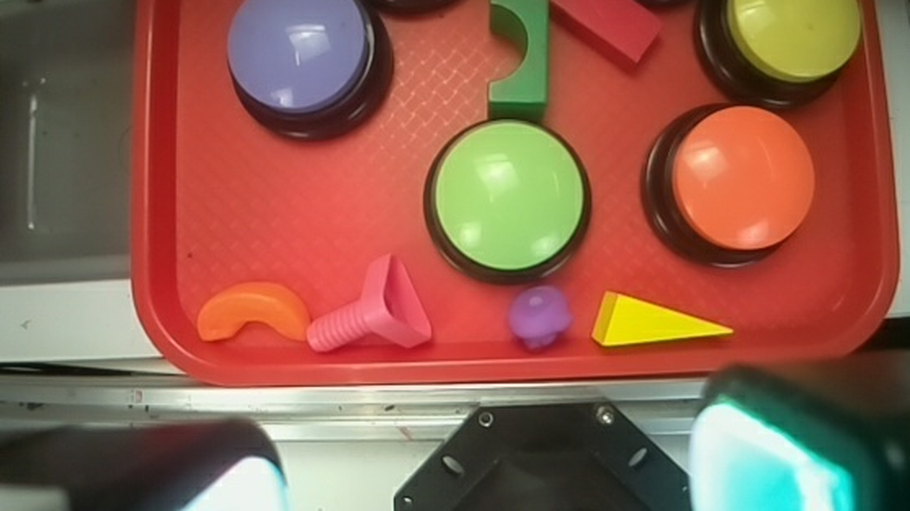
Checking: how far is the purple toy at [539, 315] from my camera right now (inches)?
10.5 in
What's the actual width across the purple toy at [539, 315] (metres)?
0.031 m
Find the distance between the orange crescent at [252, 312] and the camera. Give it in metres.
0.271 m
